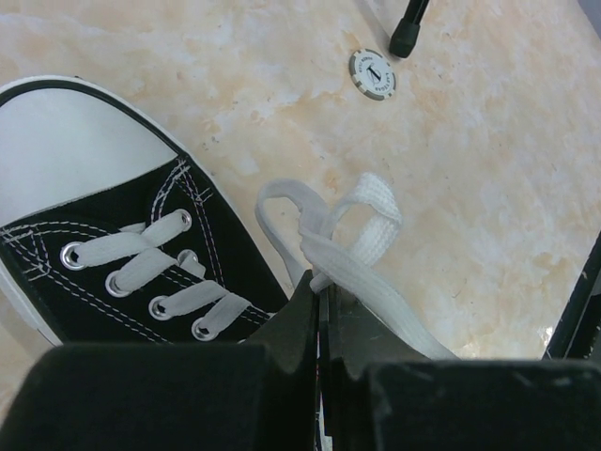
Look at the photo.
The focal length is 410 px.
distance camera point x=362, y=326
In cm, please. It's 9.1 cm away.
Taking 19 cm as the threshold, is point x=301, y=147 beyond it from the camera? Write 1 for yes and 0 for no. 1
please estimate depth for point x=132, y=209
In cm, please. 15.8 cm, roughly.
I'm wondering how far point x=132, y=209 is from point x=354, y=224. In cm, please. Estimated: 13.5 cm.
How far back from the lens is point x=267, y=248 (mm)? 220 mm or so.
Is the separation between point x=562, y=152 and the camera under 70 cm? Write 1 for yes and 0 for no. 1
